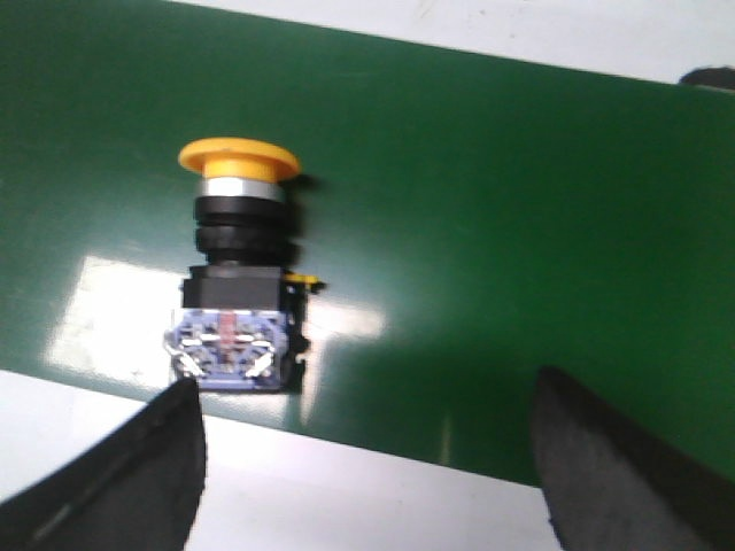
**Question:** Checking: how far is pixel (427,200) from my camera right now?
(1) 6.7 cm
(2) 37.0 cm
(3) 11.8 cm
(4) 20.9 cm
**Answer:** (4) 20.9 cm

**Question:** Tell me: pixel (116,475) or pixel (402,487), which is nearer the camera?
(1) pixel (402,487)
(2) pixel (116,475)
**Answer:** (2) pixel (116,475)

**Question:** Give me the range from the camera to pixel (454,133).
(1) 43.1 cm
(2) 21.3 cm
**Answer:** (2) 21.3 cm

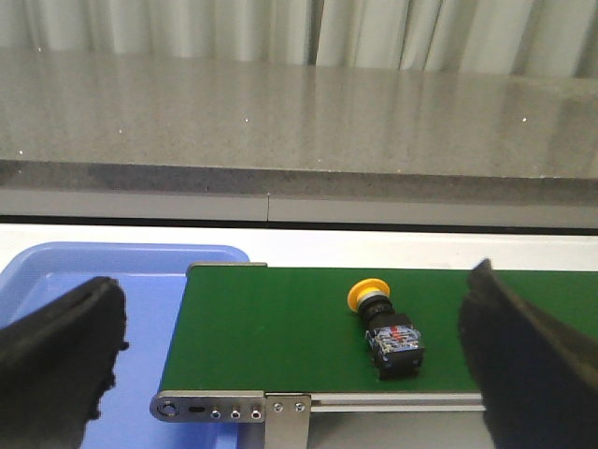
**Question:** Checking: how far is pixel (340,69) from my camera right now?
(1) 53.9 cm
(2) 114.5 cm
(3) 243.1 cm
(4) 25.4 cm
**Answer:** (2) 114.5 cm

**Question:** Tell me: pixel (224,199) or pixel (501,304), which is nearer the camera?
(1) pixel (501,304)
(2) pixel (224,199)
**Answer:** (1) pixel (501,304)

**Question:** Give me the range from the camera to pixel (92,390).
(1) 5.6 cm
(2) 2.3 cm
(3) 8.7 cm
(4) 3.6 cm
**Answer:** (3) 8.7 cm

